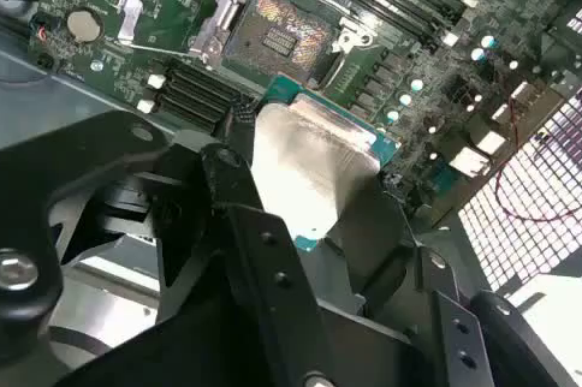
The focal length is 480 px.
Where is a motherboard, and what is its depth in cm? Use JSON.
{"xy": [404, 12], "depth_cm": 29.1}
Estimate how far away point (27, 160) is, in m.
0.080
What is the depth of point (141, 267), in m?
0.225
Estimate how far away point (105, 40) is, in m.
0.307
